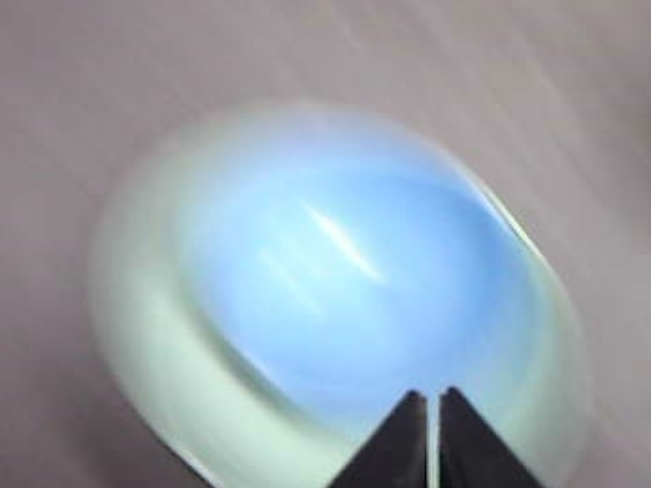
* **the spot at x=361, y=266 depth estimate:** 0.424 meters
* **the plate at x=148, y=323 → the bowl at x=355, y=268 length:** 0.100 meters
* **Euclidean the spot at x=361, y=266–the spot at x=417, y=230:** 0.033 meters
